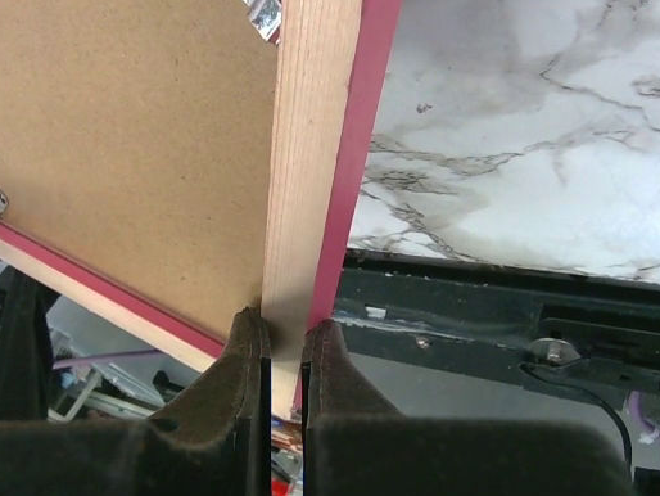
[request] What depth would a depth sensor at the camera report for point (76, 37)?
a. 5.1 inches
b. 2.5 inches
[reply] a.
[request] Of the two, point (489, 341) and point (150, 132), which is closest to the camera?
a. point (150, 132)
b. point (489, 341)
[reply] a.
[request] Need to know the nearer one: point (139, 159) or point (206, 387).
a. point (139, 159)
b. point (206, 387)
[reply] b.
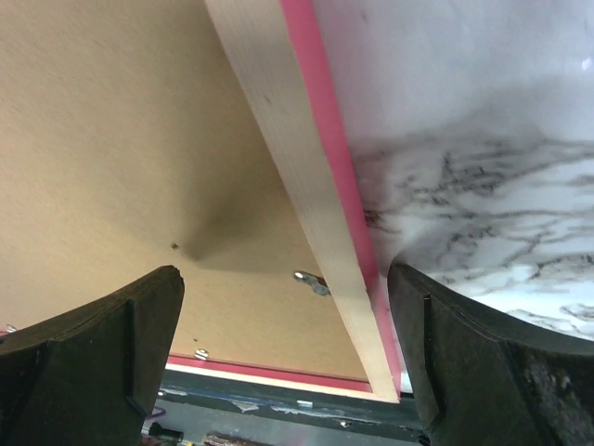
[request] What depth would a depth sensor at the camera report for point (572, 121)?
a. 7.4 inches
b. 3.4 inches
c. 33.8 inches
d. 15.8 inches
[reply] b.
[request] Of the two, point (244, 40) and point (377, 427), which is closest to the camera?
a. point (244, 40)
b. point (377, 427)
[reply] a.
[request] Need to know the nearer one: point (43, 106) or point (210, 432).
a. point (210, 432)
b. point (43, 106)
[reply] b.
